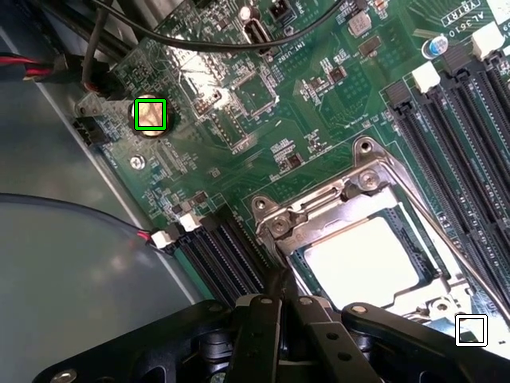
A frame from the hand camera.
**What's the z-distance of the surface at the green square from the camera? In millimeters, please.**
153

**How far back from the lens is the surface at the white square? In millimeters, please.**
151

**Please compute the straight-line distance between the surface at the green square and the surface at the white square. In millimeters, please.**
189

